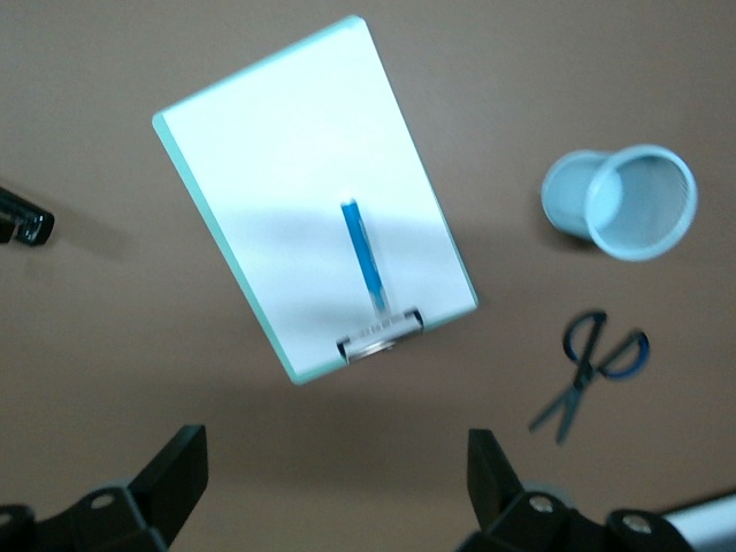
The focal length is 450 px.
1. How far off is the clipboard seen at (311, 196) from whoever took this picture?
Approximately 44.4 cm
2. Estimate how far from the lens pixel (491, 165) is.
Approximately 44.2 cm
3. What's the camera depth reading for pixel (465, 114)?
Approximately 43.0 cm
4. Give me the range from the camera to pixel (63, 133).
Approximately 42.6 cm
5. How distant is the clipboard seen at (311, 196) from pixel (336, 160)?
Approximately 4.3 cm
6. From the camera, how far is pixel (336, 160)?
Approximately 43.6 cm
